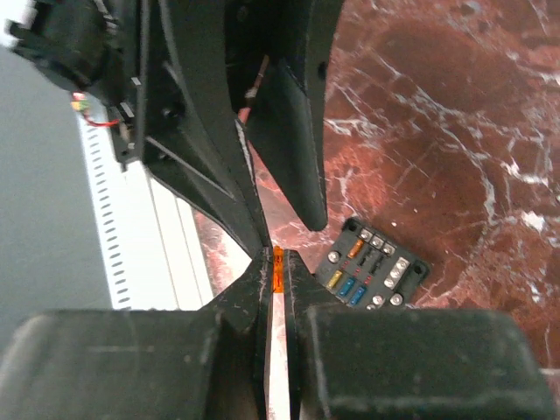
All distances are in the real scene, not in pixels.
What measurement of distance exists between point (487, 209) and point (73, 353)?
0.361m

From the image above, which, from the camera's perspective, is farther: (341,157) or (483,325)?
(341,157)

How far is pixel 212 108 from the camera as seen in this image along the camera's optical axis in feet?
0.396

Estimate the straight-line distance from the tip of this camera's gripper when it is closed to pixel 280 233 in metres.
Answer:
0.222

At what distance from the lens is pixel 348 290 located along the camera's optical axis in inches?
12.51

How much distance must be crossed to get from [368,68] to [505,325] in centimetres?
39.0

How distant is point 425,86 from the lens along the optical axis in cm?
35.6

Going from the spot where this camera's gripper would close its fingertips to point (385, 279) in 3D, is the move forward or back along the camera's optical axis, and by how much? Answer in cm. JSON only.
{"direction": "forward", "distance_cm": 16.2}

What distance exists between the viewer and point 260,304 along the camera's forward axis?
8.5 centimetres

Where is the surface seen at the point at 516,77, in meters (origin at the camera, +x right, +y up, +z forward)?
(0.230, 0.133, 0.334)

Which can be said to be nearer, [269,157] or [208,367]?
[208,367]

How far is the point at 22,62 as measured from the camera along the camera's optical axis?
519 mm

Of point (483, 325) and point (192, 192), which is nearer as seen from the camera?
point (483, 325)

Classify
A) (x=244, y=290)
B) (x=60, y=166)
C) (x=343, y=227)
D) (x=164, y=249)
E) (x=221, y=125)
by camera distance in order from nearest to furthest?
(x=244, y=290), (x=221, y=125), (x=343, y=227), (x=164, y=249), (x=60, y=166)

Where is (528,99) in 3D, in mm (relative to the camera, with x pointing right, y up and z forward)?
(238, 109, 328)

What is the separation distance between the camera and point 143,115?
139mm

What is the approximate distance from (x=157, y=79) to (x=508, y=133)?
1.094 ft

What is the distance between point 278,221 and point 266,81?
0.760ft

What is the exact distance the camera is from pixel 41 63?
0.321 meters

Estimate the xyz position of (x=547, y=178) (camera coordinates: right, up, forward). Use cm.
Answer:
(24.4, 3.1, 31.3)

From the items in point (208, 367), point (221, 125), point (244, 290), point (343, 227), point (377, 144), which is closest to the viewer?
point (208, 367)

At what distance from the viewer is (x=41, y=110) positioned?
493 mm

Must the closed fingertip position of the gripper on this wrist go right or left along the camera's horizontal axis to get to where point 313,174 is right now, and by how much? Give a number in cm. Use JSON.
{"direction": "right", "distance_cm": 2.0}

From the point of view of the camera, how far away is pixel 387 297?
30.8 centimetres

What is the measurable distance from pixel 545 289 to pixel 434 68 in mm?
237

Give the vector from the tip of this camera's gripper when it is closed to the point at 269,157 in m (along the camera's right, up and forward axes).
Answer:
(-0.001, 0.045, 0.023)

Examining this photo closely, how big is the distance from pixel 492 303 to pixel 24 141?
2.038 ft
